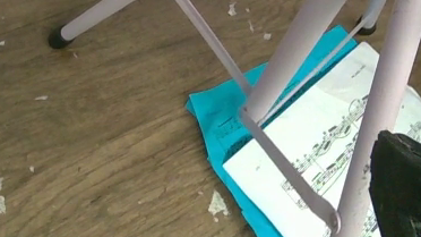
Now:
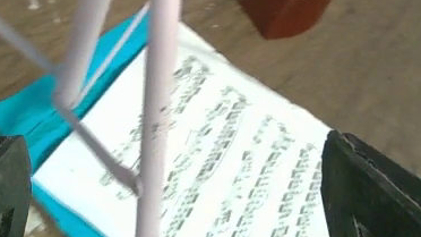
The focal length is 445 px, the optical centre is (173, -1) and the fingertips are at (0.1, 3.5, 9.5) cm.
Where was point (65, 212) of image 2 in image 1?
[249, 204]
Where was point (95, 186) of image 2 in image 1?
[277, 189]
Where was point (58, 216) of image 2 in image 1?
[242, 206]
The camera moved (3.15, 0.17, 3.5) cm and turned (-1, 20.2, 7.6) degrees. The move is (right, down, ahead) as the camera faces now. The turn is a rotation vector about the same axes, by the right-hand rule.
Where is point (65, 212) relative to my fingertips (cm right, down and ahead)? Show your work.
In image 1: (249, 204)
Lens distortion: small
Without the rotation = (249, 204) rotated by (1, -20.2, -7.6) degrees = (117, 192)
Disparity in x = 117 - 65 = 52 px
Pixels from centre = 117 - 173 = -56 px
Depth = (focal length * move right - pixels from centre * move ahead) / disparity = (445 * 3.15 - (-56) * 3.5) / 52 = (1401.75 - (-196)) / 52 = 1597.75 / 52 = 30.7 cm
Right of the camera: about -7.6 cm
Down from the camera: about 14.9 cm
Offset = (right, down, depth) - fingertips = (-7.6, 14.9, 30.7) - (0.1, 3.5, 9.5) = (-7.7, 11.4, 21.2) cm
Would the fingertips close on that exact spot? no
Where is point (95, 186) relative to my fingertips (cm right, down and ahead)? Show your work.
In image 1: (277, 189)
Lens distortion: small
Without the rotation = (277, 189) rotated by (1, -20.2, -7.6) degrees = (141, 170)
Disparity in x = 141 - 95 = 46 px
Pixels from centre = 141 - 173 = -32 px
Depth = (focal length * move right - pixels from centre * move ahead) / disparity = (445 * 3.15 - (-32) * 3.5) / 46 = (1401.75 - (-112)) / 46 = 1513.75 / 46 = 32.9 cm
Right of the camera = (x - centre x) * depth / focal length = (95 - 173) * 32.9 / 445 = -5.8 cm
Down from the camera = (y - centre y) * depth / focal length = (186 - (-1)) * 32.9 / 445 = 13.8 cm
Offset = (right, down, depth) - fingertips = (-5.8, 13.8, 32.9) - (0.1, 3.5, 9.5) = (-5.9, 10.3, 23.4) cm
Would the fingertips close on that exact spot? no
